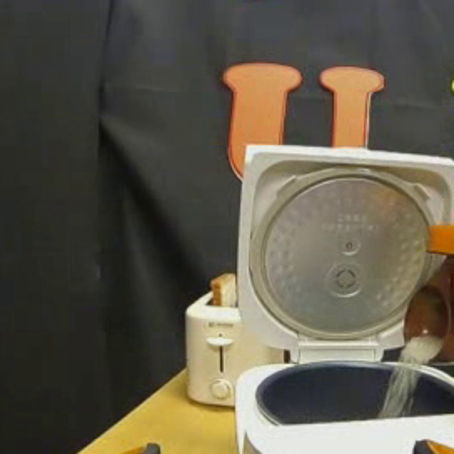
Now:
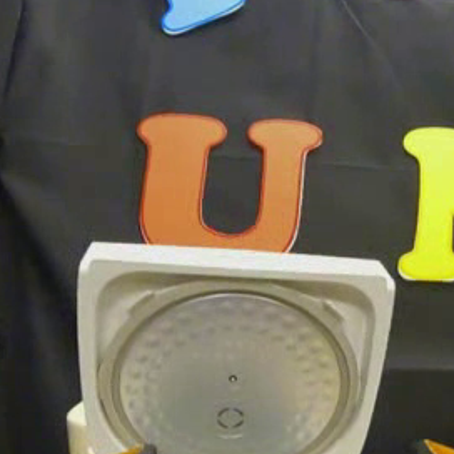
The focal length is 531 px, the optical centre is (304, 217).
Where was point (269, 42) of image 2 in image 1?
[333, 2]
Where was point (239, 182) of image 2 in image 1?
[314, 120]
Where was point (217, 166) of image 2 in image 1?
[295, 106]
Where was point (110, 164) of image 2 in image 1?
[200, 107]
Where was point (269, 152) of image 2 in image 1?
[339, 94]
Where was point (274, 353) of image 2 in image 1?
[380, 225]
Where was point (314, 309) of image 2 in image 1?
[410, 190]
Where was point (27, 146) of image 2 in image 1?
[124, 94]
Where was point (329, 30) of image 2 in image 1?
out of view
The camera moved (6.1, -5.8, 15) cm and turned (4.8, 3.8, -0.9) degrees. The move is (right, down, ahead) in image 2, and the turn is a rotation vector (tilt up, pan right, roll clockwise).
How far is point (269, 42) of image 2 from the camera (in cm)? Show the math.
Same point in image 1: (333, 2)
Lens distortion: too large to triangulate
Depth: about 85.9 cm
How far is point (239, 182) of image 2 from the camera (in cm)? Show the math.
Same point in image 1: (314, 120)
Lens distortion: too large to triangulate
Depth: about 83.6 cm
